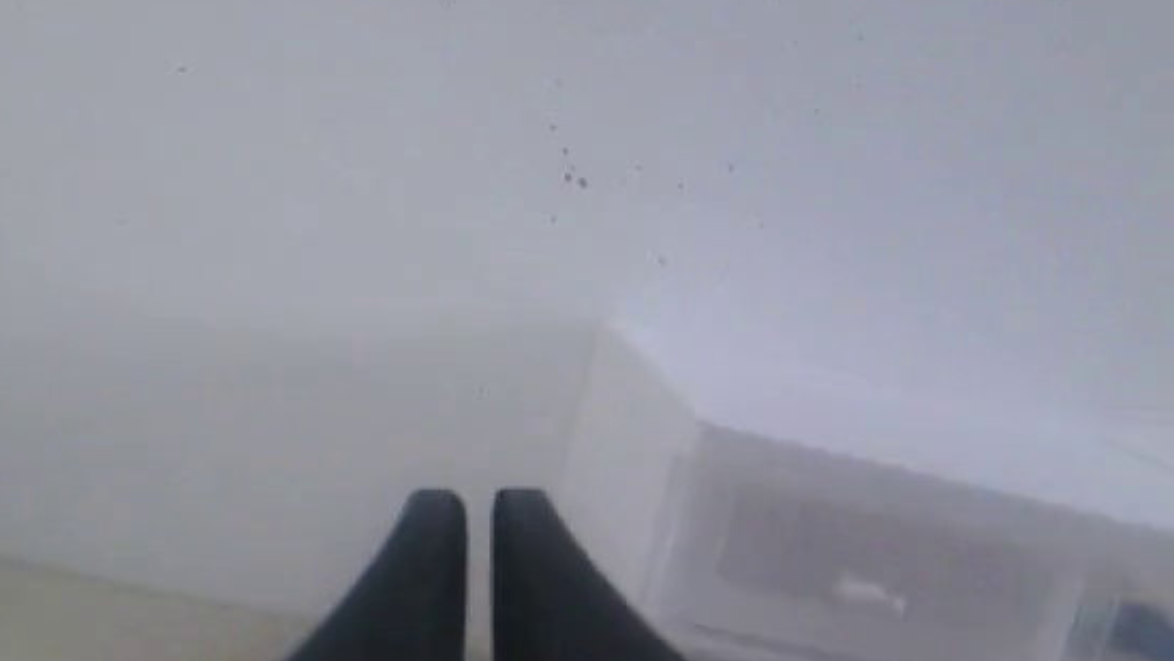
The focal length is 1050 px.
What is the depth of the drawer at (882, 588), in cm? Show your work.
Real size ≈ 14.8 cm
Edge pixels: (712, 548), (1045, 627)
Size in the image = √((1045 - 712)² + (627 - 548)²) = 342 px
Distance from the camera = focal length × real size / size in the image = 1050 × 14.8 / 342 = 45.4 cm
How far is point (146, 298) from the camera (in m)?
0.644
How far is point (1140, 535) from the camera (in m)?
0.443
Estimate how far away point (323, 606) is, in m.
0.691
